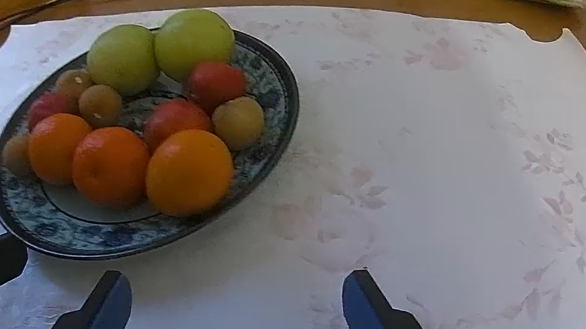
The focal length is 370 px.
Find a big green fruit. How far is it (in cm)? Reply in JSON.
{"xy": [193, 37], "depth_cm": 18.3}
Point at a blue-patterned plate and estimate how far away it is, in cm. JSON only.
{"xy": [49, 219], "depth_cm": 16.0}
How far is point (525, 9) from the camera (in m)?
0.270
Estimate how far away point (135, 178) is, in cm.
14.6
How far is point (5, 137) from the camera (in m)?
0.191
